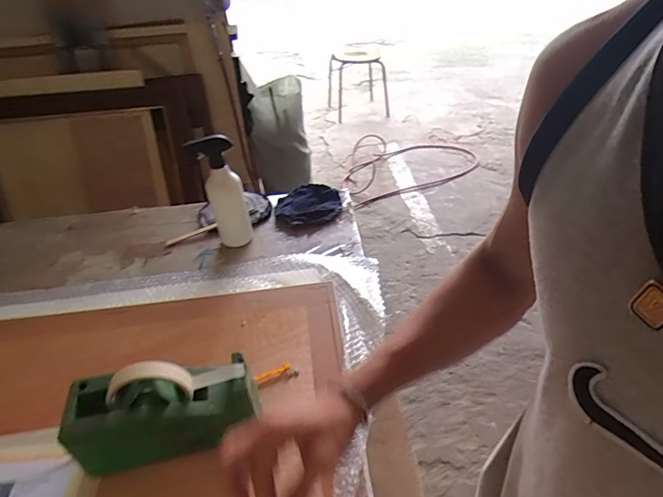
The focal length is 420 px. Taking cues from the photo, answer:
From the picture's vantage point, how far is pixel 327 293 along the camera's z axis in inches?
28.24

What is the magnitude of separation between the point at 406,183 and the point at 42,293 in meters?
2.235

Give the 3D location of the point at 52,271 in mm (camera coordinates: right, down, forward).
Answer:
(-594, 49, 890)

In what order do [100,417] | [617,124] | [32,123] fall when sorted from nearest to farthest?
[617,124]
[100,417]
[32,123]

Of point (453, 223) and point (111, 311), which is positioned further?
point (453, 223)

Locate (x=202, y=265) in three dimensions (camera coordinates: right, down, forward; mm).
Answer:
(-269, 35, 870)

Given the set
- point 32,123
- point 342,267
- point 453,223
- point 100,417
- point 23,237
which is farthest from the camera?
point 453,223

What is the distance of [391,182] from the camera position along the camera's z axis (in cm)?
272.5

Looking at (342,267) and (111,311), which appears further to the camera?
(342,267)

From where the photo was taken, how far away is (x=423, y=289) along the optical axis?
1940 millimetres

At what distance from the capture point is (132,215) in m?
1.035

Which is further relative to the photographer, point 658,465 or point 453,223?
point 453,223

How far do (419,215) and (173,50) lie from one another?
4.981 ft

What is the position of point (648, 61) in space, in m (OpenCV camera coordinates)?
(0.131, -0.077, 0.173)

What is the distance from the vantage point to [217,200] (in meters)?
0.856

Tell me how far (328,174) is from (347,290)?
2267 millimetres

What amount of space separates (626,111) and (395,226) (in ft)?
7.208

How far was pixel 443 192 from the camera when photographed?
2.617 meters

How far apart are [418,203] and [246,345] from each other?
206.1 cm

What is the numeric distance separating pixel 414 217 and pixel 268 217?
1573mm

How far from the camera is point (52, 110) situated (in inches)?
61.80

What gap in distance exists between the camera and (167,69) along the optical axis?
2001 mm

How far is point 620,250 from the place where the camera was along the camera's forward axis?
17.3cm
